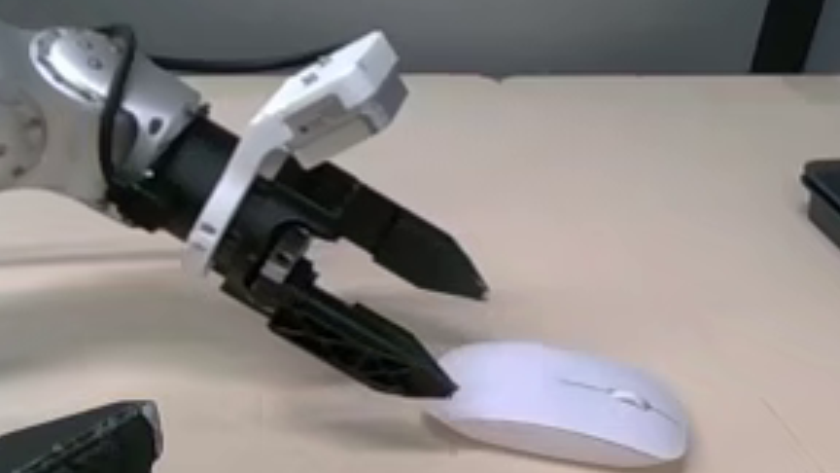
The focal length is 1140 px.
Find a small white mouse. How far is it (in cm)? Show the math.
Position in the image: (543, 401)
Edge pixels: (458, 383), (690, 430)
Apparent size = √((690 − 458)² + (430 − 383)²) = 237 px
Actual size ≈ 9.8 cm
Depth = focal length × actual size / apparent size = 1140 × 9.8 / 237 = 47.1 cm
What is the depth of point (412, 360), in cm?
44.7
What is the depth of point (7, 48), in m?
0.429
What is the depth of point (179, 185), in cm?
44.6
